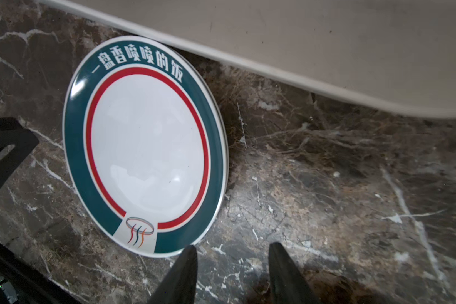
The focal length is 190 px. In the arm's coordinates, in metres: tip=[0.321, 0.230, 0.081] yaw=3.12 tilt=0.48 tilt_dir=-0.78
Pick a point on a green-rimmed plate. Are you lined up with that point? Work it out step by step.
Green-rimmed plate: pixel (145, 138)
Going straight down, the gripper lands at: (259, 199)
Offset right in the image ≈ -0.107 m
Offset up in the image ≈ 0.046 m
Image right, in the arm's axes = (cos(yaw), sin(yaw)) = (cos(3.12), sin(3.12)) = (-1.000, 0.022)
Image up, in the arm's axes = (-sin(yaw), cos(yaw)) = (-0.022, -1.000)
Move = offset right × image right + offset up × image up = -0.107 × (-1.000, 0.022) + 0.046 × (-0.022, -1.000) = (0.106, -0.048) m
Target = tip + move = (0.321, 0.230) + (0.106, -0.048) = (0.427, 0.182) m
Length of the move = √(0.106² + (-0.048)²) = 0.116 m
Lined up (within 0.02 m)? 0.116 ≥ 0.02, so no
